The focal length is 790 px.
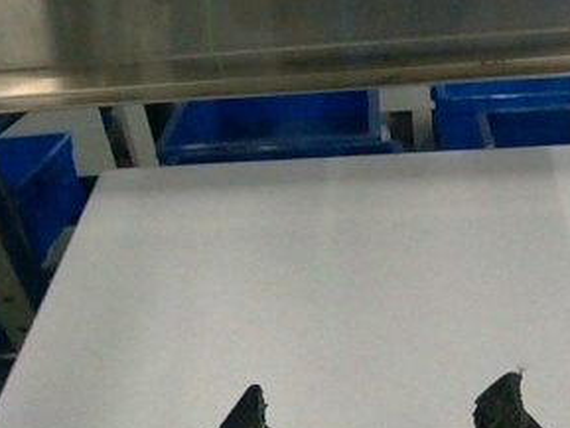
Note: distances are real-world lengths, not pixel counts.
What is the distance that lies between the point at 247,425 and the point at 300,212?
492 millimetres

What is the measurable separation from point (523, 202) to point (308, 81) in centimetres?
17.3

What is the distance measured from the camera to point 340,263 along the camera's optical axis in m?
0.530

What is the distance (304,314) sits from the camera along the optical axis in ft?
1.636

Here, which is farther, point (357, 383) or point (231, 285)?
point (231, 285)

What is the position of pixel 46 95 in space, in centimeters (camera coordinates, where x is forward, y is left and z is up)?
(57.0, 16.9, 8.4)

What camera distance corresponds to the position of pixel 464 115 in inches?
48.42

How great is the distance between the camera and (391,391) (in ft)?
1.457

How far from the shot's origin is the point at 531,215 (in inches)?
21.42

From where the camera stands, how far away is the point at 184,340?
495mm

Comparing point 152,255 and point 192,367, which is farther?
point 152,255

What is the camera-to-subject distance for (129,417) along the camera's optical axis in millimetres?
454

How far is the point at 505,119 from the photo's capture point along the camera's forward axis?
1.183m

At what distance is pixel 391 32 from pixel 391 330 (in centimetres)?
19.2

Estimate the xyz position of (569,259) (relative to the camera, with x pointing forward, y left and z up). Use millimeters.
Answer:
(506, -183, -29)

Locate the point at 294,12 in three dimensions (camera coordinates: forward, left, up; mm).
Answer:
(512, -7, 129)

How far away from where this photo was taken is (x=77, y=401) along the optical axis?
468 millimetres

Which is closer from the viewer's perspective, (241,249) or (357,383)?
(357,383)

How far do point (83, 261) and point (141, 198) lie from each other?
0.074 m

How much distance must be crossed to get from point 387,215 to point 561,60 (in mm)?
156

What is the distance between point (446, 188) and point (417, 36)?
119 mm
